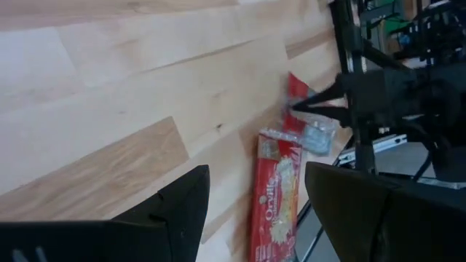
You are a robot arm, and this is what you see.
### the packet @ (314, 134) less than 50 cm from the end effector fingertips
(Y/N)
Y.

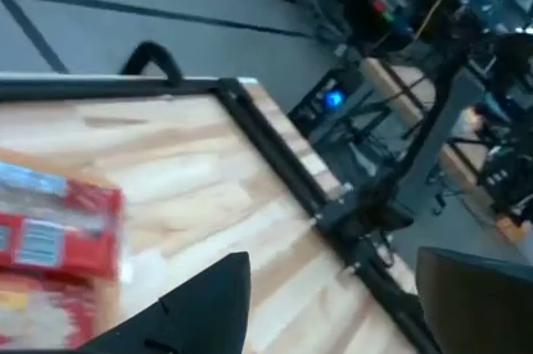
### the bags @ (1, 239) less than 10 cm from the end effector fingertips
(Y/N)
N.

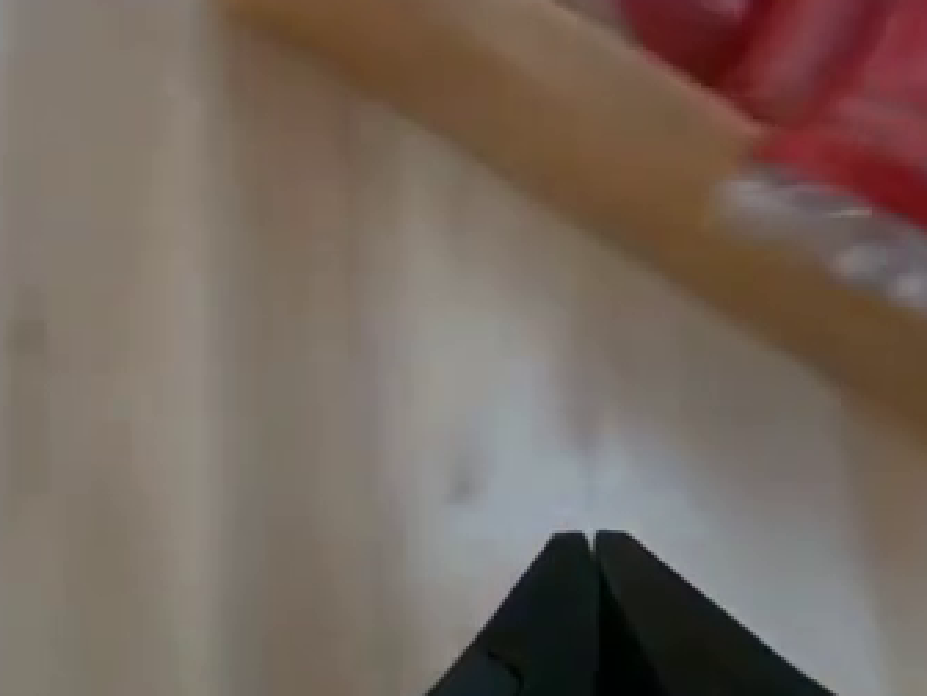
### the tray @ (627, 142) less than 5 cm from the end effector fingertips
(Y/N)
N.

